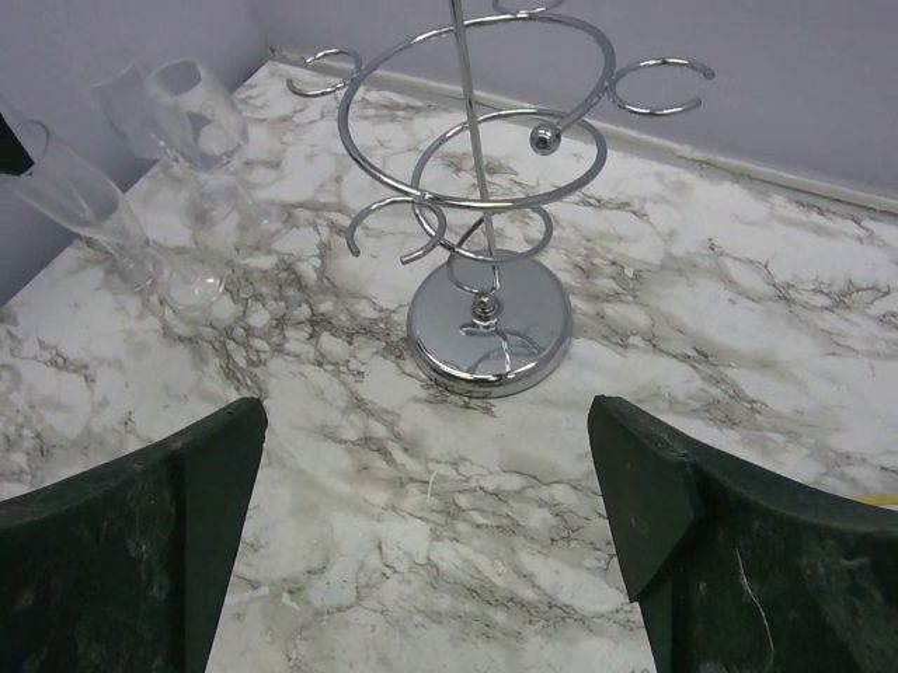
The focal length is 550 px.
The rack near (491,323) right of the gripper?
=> Yes.
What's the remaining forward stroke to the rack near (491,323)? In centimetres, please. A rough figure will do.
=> About 23 cm.
